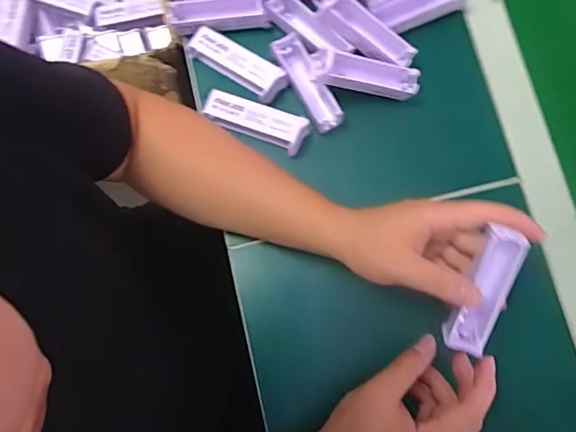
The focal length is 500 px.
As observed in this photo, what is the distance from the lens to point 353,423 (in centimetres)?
39.6

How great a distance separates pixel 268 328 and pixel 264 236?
11.3 centimetres

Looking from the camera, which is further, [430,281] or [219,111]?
[219,111]

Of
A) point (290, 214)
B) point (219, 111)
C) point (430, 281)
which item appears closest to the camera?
point (430, 281)

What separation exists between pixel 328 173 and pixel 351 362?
19.0 cm

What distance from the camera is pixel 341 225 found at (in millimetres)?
418

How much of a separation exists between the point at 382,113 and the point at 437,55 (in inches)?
3.28

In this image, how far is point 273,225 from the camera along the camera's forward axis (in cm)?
44.8

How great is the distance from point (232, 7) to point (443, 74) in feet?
0.755

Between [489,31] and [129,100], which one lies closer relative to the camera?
[129,100]

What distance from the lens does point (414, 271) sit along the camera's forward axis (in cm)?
38.4

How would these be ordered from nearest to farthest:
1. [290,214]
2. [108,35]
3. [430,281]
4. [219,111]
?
[430,281]
[290,214]
[219,111]
[108,35]

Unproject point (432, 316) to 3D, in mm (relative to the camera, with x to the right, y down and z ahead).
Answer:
(139, 97, 482)

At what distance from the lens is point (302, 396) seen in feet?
1.557

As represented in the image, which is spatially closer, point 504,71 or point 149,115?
point 149,115

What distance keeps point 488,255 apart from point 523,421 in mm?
217

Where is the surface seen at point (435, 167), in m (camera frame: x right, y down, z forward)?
(0.151, -0.050, 0.510)

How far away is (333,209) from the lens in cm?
42.9

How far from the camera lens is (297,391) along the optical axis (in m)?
0.478

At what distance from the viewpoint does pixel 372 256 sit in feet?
1.309

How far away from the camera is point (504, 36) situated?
52.3cm

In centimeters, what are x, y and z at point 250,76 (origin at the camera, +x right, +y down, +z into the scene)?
(-3.8, -14.0, 50.0)

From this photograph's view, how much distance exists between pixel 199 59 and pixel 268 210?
0.664 feet
